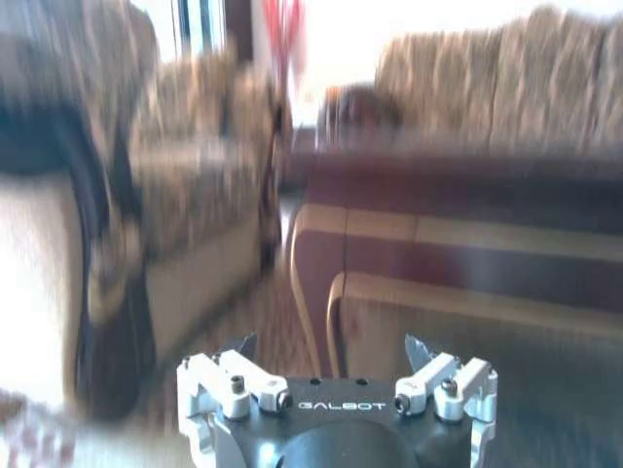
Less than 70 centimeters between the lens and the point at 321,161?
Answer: yes
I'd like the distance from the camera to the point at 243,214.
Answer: Around 116.0 centimeters.
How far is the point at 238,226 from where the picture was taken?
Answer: Somewhere near 115.6 centimeters.
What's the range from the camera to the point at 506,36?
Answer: It's 190.6 centimeters away.
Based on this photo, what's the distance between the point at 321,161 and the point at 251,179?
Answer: The distance is about 67.3 centimeters.
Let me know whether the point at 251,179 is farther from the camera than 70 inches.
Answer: no
